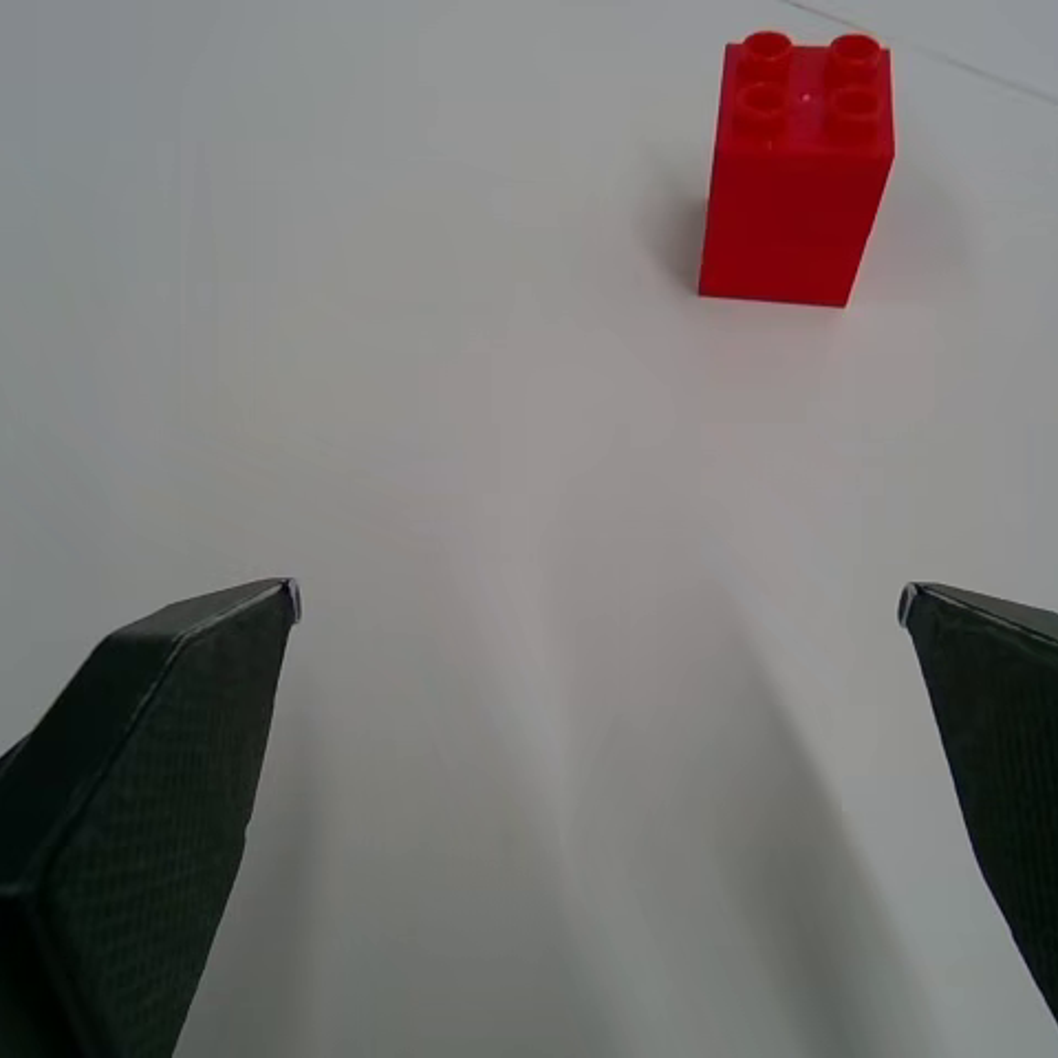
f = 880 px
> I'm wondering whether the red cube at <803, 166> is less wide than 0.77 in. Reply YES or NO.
NO
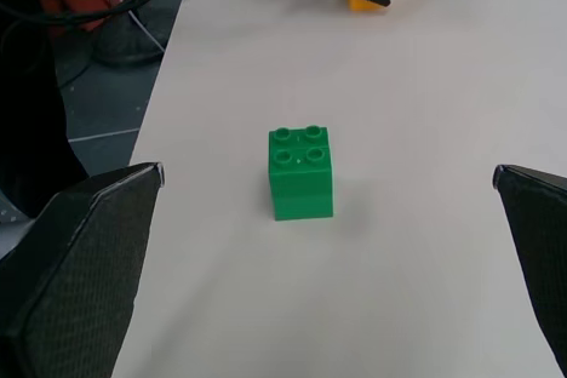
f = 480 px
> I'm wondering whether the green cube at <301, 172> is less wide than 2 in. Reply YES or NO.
YES
